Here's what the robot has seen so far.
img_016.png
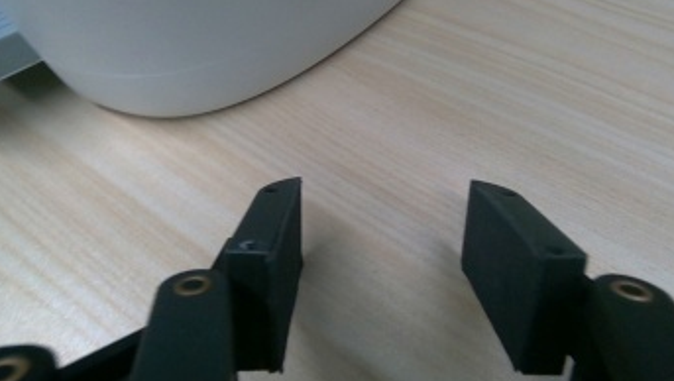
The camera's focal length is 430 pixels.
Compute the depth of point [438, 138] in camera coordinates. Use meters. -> Around 0.129 m
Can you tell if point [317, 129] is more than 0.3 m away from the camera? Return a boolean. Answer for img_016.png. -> False
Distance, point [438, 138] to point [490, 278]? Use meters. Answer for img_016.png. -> Around 0.058 m
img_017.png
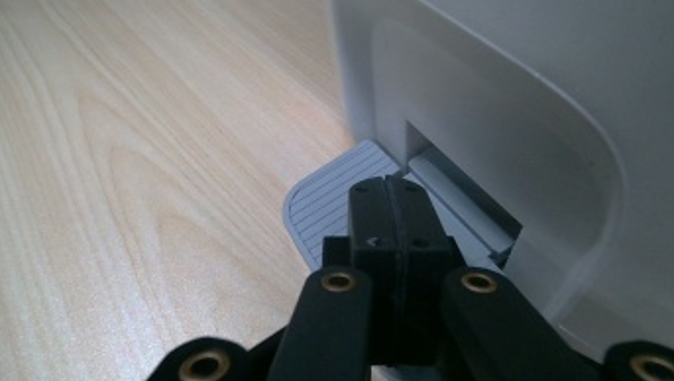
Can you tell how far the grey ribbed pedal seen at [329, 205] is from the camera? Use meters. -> Around 0.109 m
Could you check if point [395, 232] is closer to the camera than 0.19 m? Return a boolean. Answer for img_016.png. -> True
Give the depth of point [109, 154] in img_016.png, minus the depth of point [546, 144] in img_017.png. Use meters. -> 0.063 m
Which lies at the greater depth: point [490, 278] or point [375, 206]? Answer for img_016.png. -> Point [375, 206]
